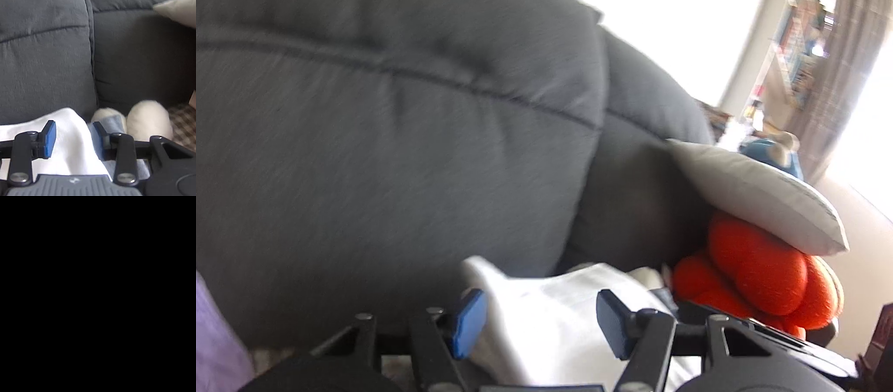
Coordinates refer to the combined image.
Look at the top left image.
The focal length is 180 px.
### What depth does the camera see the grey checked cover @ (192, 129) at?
39.3 centimeters

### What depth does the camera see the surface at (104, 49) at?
43.3 centimeters

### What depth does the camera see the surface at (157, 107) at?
32.8 centimeters

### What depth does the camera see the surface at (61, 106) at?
36.0 centimeters

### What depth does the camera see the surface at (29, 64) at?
34.7 centimeters

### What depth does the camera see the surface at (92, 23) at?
41.8 centimeters

